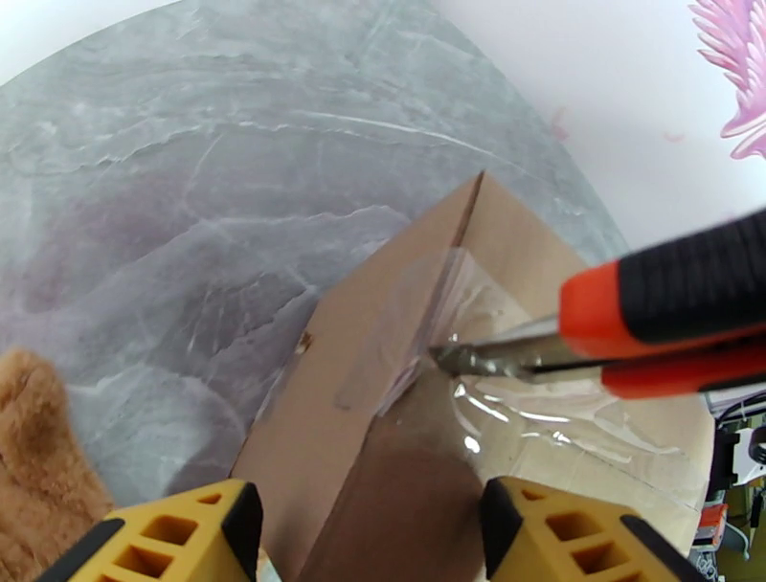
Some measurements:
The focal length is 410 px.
[request] Check whether the utility knife seen at (661, 316) lies right of the TCP.
A) No
B) Yes
[reply] B
